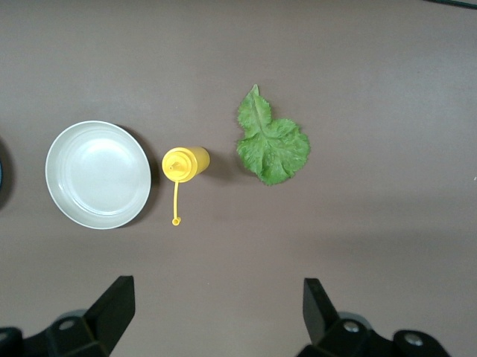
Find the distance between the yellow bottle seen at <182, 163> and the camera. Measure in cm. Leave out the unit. 37.5
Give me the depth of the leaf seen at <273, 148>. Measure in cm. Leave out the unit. 50.1
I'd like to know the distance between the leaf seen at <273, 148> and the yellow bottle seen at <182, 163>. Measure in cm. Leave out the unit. 18.6
